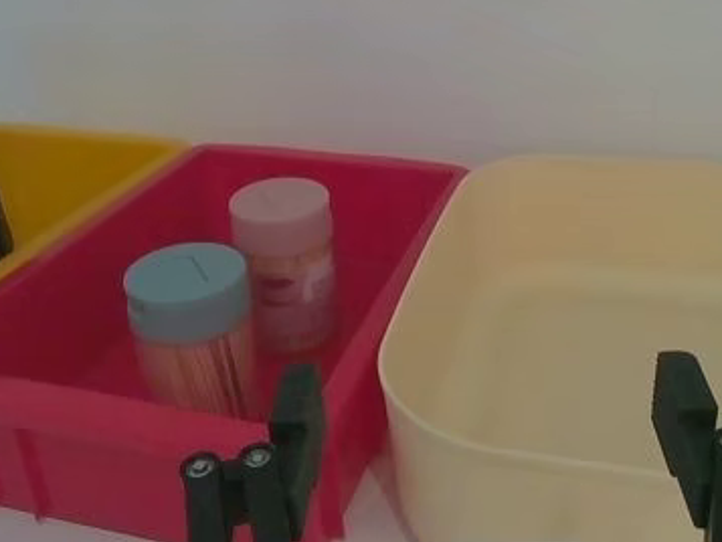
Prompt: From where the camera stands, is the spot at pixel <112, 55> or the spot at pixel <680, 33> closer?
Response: The spot at pixel <680, 33>

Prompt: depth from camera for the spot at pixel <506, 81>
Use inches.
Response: 17.7 inches

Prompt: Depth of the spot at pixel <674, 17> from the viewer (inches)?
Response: 15.6 inches

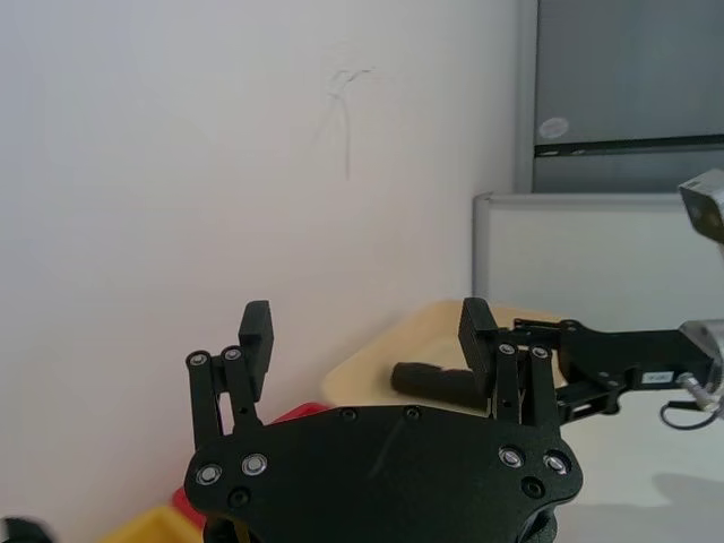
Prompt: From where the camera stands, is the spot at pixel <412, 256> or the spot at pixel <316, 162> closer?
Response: The spot at pixel <316, 162>

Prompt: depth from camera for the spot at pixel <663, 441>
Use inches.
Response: 23.0 inches

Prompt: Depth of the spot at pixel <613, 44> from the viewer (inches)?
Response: 43.6 inches

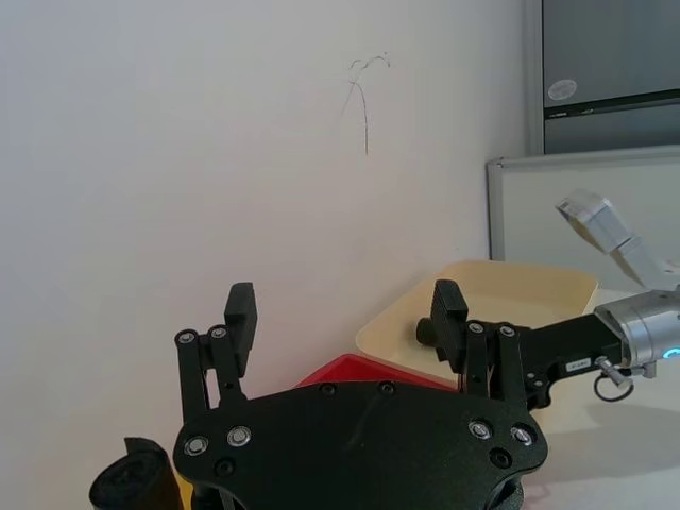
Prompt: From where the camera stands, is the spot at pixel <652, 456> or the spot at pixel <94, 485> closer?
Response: The spot at pixel <94, 485>

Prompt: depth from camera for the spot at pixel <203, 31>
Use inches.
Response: 16.4 inches

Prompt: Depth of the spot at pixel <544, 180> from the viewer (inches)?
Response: 35.9 inches

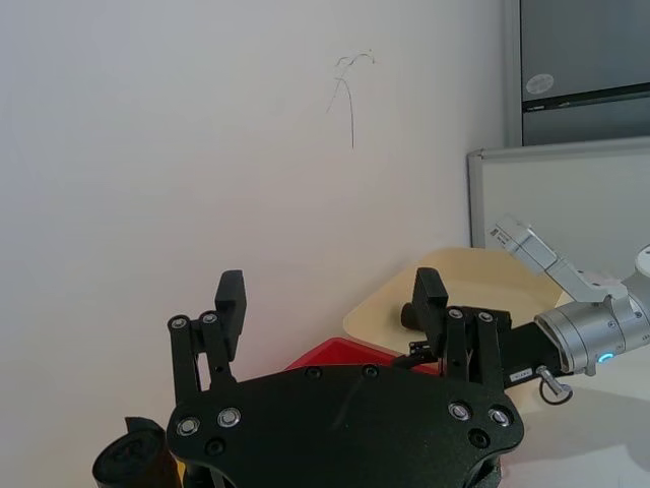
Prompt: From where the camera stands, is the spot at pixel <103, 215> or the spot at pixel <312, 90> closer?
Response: The spot at pixel <103, 215>

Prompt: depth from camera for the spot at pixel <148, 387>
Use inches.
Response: 16.7 inches

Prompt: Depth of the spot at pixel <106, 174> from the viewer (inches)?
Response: 14.6 inches

